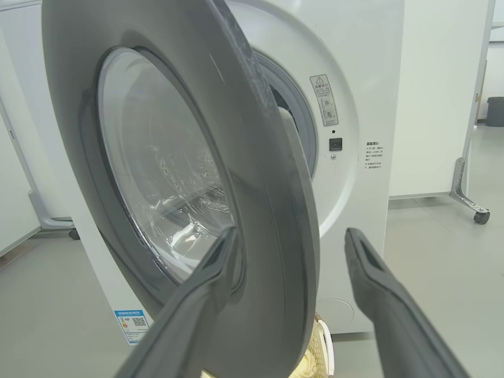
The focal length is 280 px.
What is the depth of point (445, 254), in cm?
90.8
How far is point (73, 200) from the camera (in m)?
0.465
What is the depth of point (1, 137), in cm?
98.9
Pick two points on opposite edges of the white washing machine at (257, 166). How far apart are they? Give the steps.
Actual size: about 55.2 cm
Edge pixels: (55, 166), (389, 166)
Size in the image = 389 - 55 = 334 px
